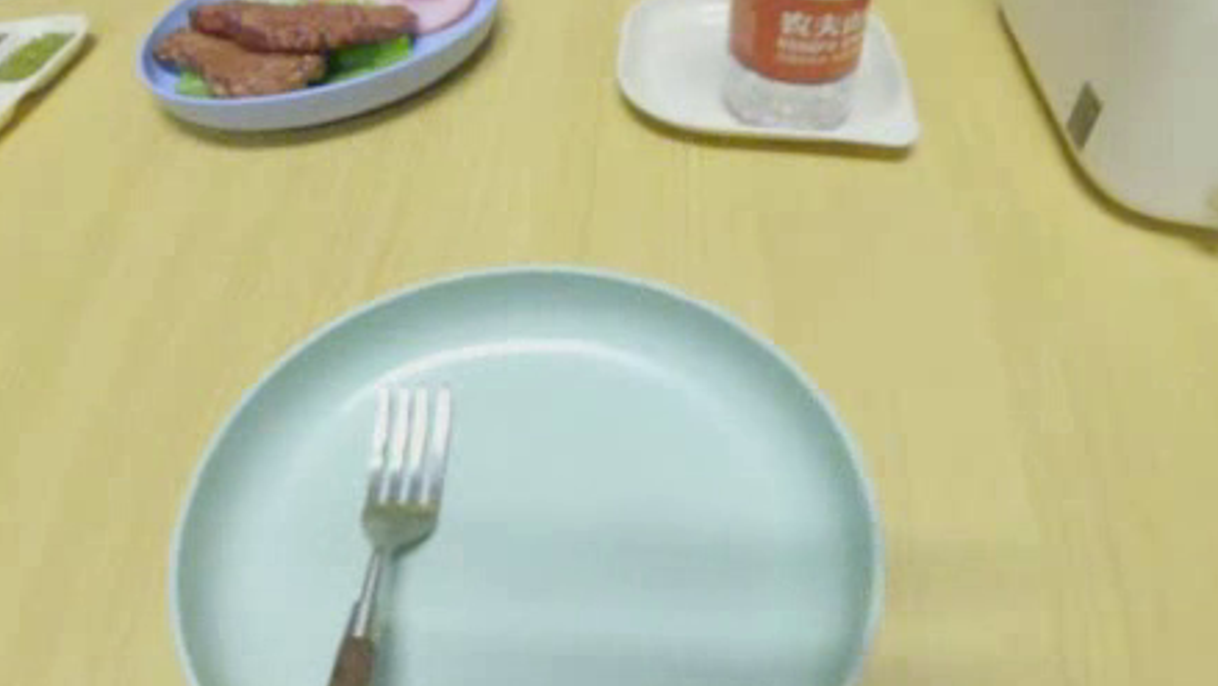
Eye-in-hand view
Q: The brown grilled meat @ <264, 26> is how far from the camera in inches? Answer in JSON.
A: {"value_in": 16.7}
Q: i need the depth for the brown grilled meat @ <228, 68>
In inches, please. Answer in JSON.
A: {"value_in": 16.3}
